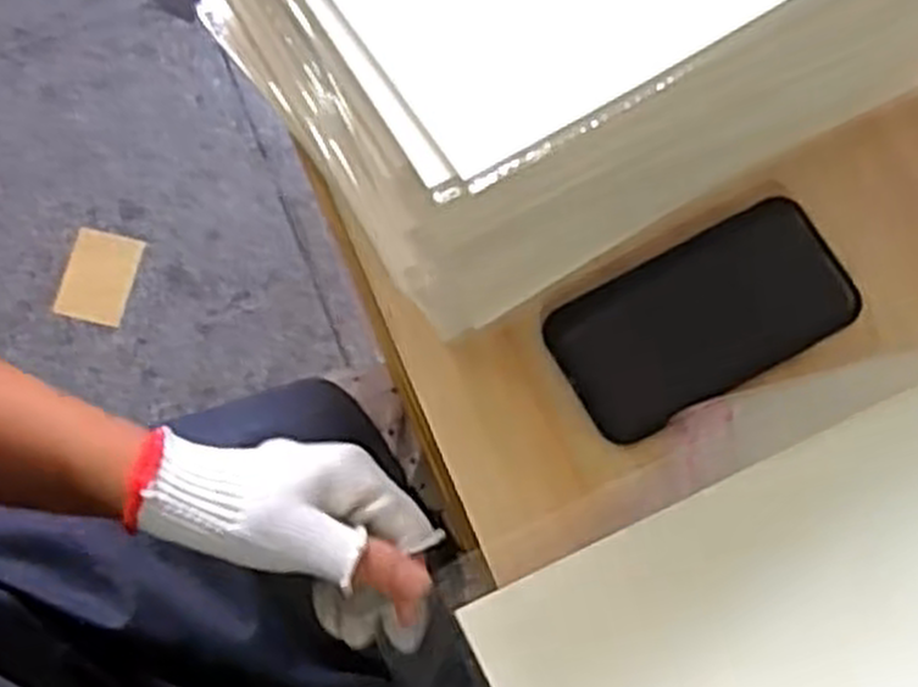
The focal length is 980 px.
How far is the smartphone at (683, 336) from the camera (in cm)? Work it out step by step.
Edge pixels: (569, 387), (831, 246)
True size across the view ≈ 14.8 cm
Size in pixels = √((831 − 569)² + (387 − 246)²) = 298 px
Distance from the camera = focal length × true size ÷ size in pixels = 980 × 14.8 ÷ 298 = 48.7 cm
